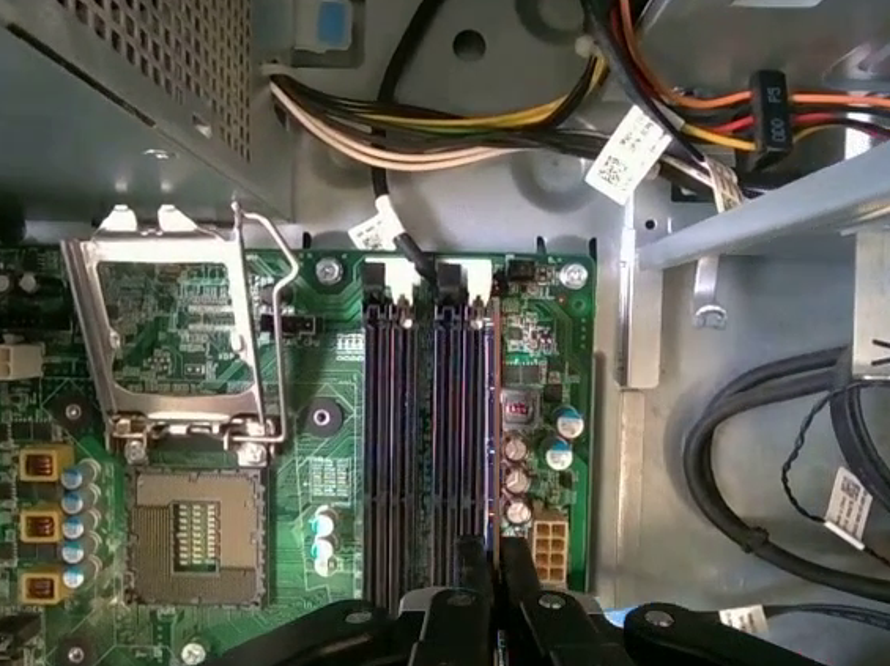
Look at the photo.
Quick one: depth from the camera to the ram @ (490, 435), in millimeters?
180
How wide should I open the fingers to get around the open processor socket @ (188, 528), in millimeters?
40
